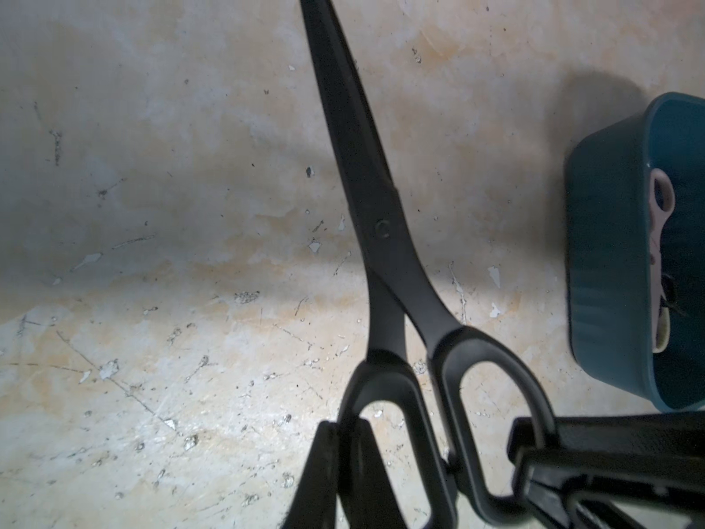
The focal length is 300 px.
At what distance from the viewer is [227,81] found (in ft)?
0.578

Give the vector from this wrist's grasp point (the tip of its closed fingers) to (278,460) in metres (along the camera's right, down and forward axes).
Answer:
(-0.047, 0.066, 0.092)

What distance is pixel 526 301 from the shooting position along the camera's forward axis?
268 millimetres

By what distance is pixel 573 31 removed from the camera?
0.954ft

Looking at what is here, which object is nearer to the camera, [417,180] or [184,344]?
[184,344]

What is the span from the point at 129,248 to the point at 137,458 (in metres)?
0.107

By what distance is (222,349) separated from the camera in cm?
17.5

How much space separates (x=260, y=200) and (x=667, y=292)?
1.327 ft

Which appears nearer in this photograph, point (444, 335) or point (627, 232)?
point (444, 335)

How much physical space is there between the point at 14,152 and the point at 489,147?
30.4 cm

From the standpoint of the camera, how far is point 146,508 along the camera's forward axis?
161mm

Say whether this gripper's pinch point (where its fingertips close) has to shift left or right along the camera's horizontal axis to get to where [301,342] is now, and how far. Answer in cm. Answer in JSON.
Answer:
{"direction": "left", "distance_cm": 3.3}

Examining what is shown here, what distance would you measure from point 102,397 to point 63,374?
21 mm

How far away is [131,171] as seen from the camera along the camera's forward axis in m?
0.158

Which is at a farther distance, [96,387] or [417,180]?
[417,180]

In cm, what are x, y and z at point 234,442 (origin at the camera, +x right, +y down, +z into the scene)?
(-7.1, 10.1, 17.8)

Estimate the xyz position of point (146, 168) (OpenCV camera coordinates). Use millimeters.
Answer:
(-113, -49, 161)

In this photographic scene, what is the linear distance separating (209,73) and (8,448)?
0.207 m

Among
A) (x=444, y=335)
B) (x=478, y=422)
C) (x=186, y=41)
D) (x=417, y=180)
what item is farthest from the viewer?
(x=478, y=422)

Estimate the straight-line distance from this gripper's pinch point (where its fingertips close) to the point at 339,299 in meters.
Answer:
0.111

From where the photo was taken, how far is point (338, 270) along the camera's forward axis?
202mm

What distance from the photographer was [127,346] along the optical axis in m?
0.158

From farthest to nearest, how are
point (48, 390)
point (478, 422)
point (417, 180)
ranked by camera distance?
point (478, 422), point (417, 180), point (48, 390)

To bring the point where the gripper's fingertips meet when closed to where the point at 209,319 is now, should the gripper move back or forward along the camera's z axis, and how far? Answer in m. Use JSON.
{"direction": "forward", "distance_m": 0.078}

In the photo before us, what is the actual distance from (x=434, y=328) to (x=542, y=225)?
0.845ft

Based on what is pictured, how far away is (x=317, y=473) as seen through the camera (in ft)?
0.223

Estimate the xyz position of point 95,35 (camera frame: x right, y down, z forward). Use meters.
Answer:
(-0.133, -0.112, 0.153)
